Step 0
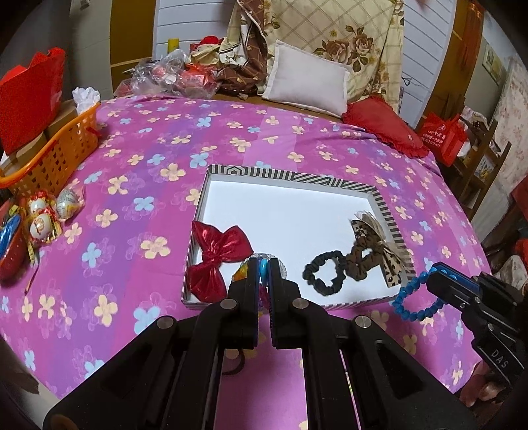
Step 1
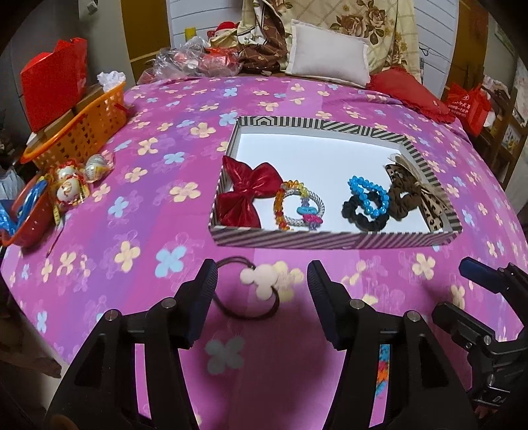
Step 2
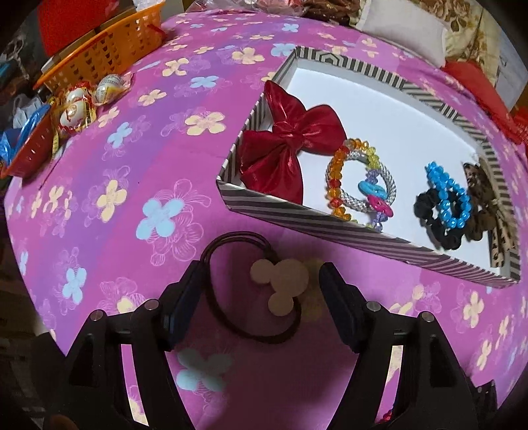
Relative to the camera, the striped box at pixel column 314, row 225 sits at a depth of 4.4 inches.
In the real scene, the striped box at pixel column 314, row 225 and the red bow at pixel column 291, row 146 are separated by 2.4 inches, point to point.
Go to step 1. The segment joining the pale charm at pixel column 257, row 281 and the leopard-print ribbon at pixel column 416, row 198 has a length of 9.6 inches.
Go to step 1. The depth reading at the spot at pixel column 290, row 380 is 5.2 inches.
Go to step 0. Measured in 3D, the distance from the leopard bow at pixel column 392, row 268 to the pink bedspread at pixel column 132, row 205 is 17.0 inches.
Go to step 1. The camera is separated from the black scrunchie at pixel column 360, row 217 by 8.4 inches.
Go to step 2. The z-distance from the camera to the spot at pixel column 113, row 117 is 7.8 inches.
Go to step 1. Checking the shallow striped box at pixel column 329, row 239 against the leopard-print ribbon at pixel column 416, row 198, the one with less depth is the shallow striped box.
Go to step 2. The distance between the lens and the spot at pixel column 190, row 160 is 6.3 inches.
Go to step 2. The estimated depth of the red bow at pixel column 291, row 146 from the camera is 5.3 inches.
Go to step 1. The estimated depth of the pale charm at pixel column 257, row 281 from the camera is 7.3 inches.
